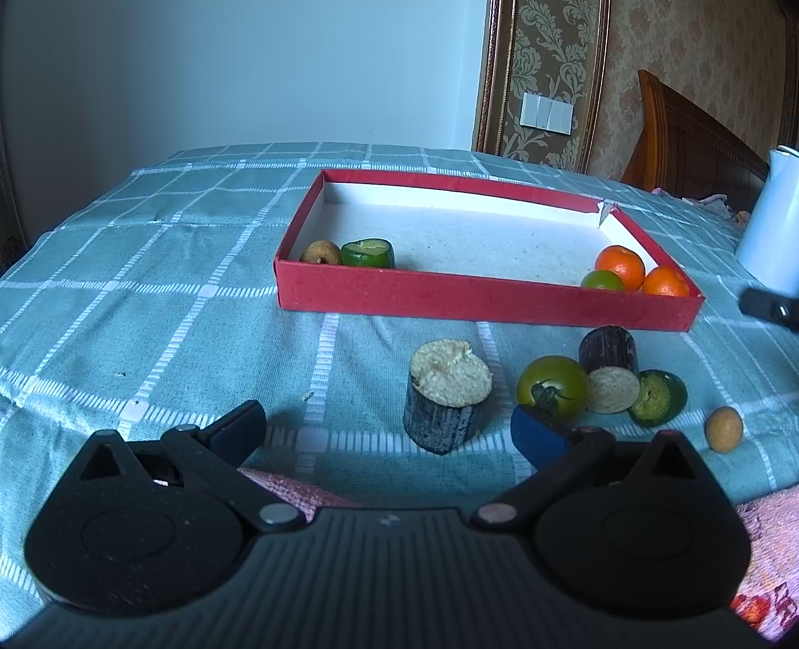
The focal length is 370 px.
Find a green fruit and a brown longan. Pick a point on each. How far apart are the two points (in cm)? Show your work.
Green fruit: pixel (602, 280), depth ~ 21.8 cm
Brown longan: pixel (319, 253), depth ~ 21.9 cm
Offset in the image plane ~ 18.4 cm
Depth offset = 21.9 - 21.8 = 0.1 cm
Total distance = sqrt(offset in the image plane**2 + depth offset**2) = sqrt(18.4**2 + 0.1**2) = 18.4 cm
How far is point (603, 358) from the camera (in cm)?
15.8
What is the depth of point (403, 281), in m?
0.199
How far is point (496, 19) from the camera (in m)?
0.614
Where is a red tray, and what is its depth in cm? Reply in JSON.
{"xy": [479, 299], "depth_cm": 20.7}
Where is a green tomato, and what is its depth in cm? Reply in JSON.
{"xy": [552, 386], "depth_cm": 14.6}
